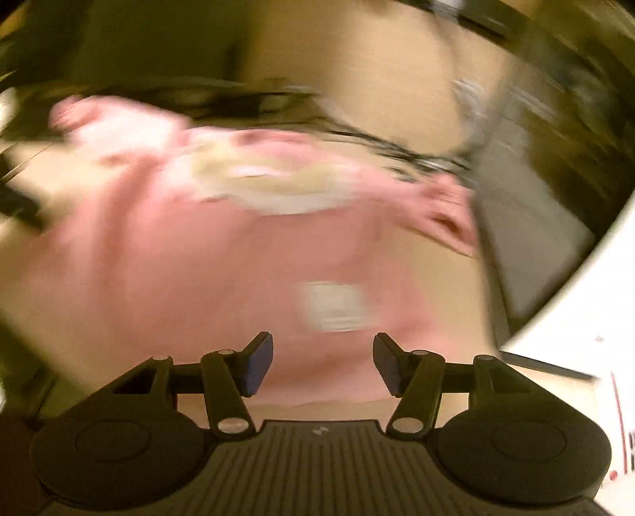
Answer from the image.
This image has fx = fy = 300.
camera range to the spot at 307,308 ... 22.3 cm
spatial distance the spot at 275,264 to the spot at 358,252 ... 7.9 cm
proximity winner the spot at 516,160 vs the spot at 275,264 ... the spot at 275,264
